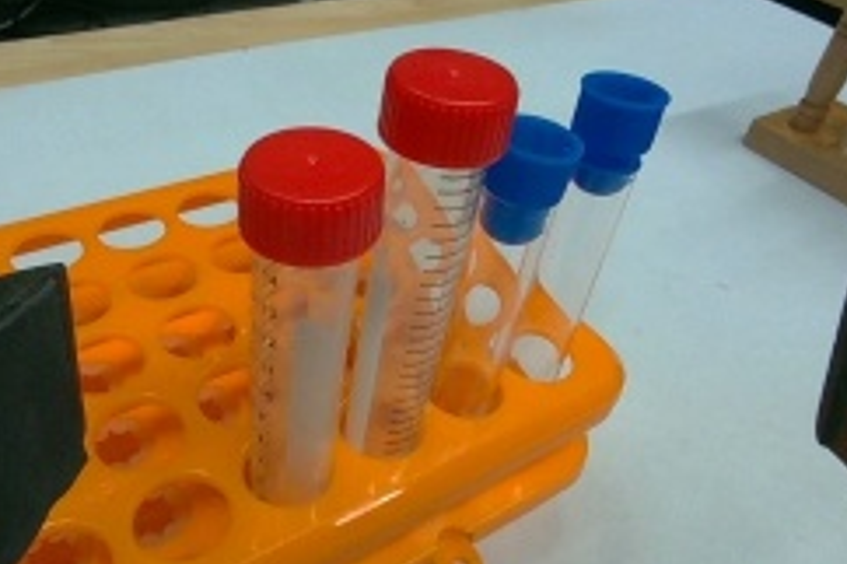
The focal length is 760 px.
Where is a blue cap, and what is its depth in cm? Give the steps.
Position in the image: (530, 173)
Edge pixels: (497, 239), (555, 123)
Size in the image = √((555 − 497)² + (239 − 123)²) = 130 px
Physical size ≈ 2.3 cm
Depth = focal length × physical size ÷ size in the image = 760 × 2.3 ÷ 130 = 13.4 cm
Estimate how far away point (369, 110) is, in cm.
37.5
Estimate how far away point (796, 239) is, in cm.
32.3
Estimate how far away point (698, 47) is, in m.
0.483
